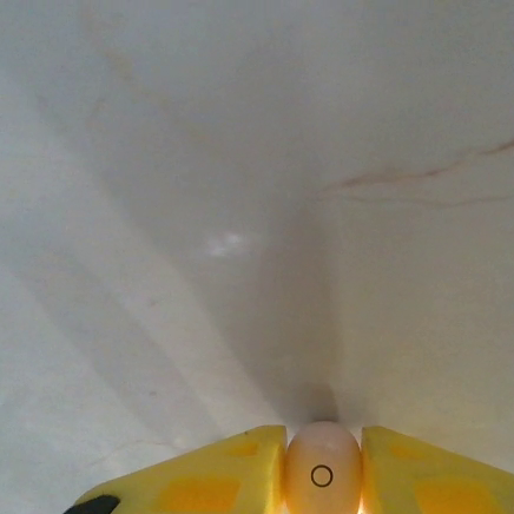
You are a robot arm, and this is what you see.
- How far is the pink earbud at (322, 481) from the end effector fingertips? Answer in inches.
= 0.3
